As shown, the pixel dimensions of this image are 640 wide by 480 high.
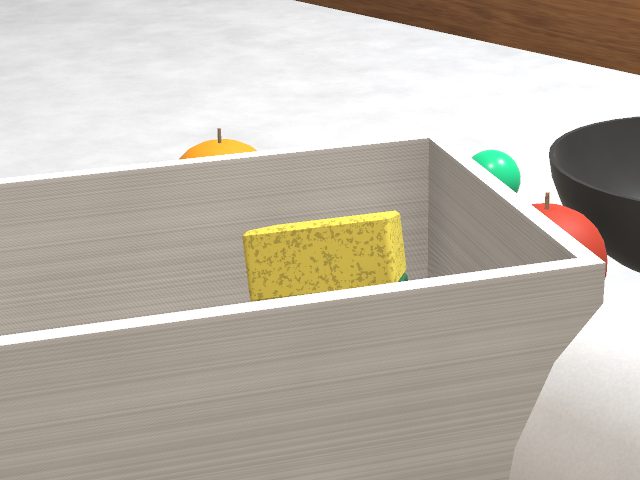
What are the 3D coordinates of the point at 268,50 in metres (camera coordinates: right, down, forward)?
(-0.057, -0.210, 1.432)

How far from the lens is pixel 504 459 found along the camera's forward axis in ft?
1.861

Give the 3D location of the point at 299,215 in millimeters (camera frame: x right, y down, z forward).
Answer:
(-11, -13, 710)

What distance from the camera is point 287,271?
1.878 feet

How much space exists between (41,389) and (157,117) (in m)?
0.721

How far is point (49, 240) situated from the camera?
26.59 inches

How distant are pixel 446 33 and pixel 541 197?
1.834ft

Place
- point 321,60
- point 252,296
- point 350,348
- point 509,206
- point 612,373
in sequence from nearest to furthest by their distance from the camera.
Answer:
point 612,373 → point 350,348 → point 252,296 → point 509,206 → point 321,60

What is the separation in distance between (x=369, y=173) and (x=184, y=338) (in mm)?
235

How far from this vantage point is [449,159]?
2.255 ft

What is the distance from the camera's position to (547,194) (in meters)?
0.752

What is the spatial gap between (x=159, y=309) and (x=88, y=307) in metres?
0.039

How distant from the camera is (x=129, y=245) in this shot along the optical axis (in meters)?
0.689

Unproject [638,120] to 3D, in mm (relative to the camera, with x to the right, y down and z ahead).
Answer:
(225, -84, 912)

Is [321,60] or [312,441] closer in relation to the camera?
[312,441]

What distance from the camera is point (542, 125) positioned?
1.144m

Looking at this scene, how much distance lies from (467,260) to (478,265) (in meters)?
0.015

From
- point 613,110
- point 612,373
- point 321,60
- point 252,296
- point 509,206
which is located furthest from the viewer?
point 321,60

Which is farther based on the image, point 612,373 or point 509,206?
point 509,206

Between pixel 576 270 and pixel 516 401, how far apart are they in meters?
0.063

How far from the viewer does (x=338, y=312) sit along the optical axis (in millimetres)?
518

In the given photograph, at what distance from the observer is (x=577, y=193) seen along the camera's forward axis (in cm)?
79.3
